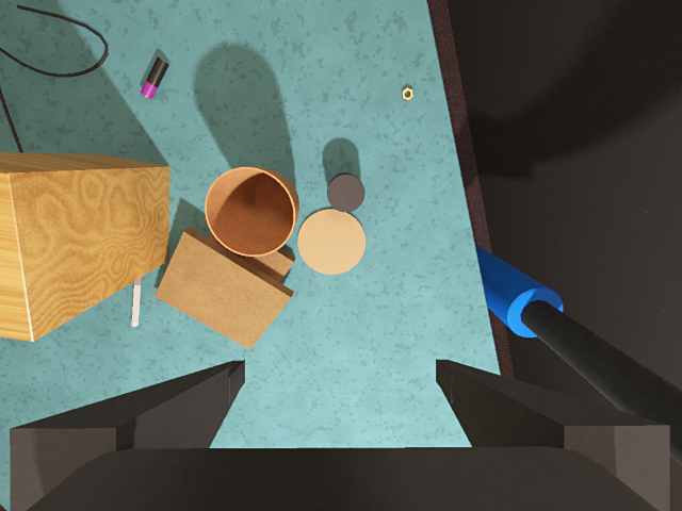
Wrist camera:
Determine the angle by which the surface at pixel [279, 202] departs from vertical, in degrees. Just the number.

90

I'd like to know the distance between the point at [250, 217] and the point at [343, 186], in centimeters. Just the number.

13.4

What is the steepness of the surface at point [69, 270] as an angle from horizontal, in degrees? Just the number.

90

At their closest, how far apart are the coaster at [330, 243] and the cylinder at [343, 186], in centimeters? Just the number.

0.5

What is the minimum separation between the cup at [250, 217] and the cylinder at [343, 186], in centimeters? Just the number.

3.7

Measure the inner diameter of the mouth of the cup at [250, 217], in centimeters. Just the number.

8.9

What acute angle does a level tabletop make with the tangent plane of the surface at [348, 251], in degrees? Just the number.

0

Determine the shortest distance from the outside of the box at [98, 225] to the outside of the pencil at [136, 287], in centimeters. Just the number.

0.7

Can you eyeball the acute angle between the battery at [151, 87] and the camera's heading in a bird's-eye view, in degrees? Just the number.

39

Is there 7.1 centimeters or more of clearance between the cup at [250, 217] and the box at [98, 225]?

Yep

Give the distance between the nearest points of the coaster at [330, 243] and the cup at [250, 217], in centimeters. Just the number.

2.3

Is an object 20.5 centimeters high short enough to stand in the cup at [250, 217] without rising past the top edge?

Nope

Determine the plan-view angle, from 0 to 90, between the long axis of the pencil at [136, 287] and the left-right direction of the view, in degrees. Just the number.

75

